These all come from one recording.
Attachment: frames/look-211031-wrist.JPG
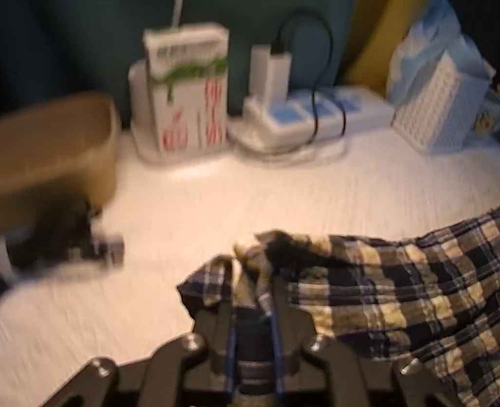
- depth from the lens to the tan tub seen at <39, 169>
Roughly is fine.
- Its depth is about 18 centimetres.
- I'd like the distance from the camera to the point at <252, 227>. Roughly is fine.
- 23 centimetres from the camera.
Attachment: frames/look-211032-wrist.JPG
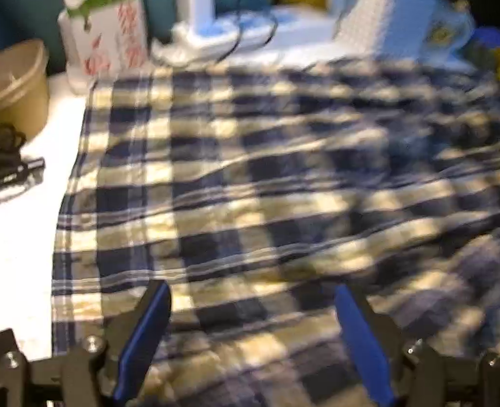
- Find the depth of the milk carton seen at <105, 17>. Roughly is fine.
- It's 19 centimetres away.
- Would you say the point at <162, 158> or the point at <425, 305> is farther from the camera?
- The point at <162, 158> sits farther back.
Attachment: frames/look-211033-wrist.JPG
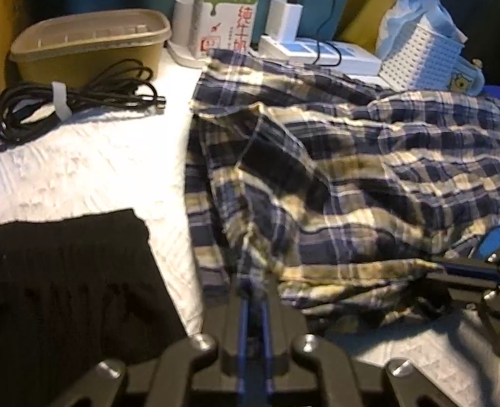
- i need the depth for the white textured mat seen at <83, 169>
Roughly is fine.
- Looks like 19 centimetres.
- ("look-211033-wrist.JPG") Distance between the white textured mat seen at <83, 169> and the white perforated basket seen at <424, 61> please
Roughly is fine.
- ~43 centimetres
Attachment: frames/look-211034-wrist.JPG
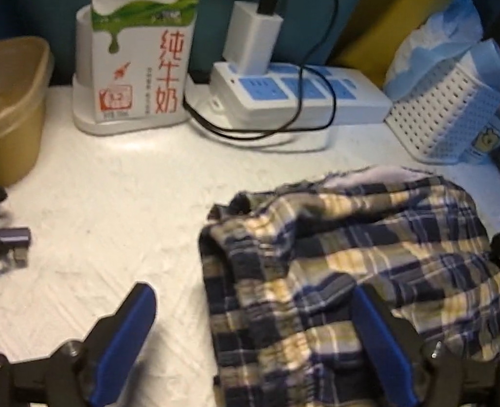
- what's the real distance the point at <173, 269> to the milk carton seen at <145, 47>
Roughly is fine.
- It's about 13 centimetres.
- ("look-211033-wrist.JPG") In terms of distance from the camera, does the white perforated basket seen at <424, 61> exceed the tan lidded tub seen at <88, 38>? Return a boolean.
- True
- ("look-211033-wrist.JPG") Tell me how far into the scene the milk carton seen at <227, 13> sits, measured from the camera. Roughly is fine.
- It's roughly 28 centimetres from the lens.
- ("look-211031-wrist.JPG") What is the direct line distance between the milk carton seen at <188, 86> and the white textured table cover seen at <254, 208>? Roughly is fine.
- approx 11 centimetres
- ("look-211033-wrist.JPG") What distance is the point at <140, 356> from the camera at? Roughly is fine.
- I'd say 10 centimetres.
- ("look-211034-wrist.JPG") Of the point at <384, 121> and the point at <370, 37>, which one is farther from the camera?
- The point at <384, 121> lies farther out.
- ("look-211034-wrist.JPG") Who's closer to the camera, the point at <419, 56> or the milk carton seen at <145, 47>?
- The milk carton seen at <145, 47> is closest.
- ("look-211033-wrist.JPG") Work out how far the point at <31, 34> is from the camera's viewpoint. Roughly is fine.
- Close to 21 centimetres.
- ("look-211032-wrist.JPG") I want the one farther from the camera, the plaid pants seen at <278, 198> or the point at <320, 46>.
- My answer is the point at <320, 46>.
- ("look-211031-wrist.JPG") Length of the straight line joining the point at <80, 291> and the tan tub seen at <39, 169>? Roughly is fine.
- Straight line: 9 centimetres.
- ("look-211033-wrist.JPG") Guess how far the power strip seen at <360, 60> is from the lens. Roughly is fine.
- It's 38 centimetres away.
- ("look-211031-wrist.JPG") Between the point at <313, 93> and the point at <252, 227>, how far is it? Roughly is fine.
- 19 centimetres
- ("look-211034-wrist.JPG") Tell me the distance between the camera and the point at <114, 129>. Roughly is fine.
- Roughly 19 centimetres.
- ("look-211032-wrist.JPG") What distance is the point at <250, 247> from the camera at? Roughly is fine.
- The depth is 16 centimetres.
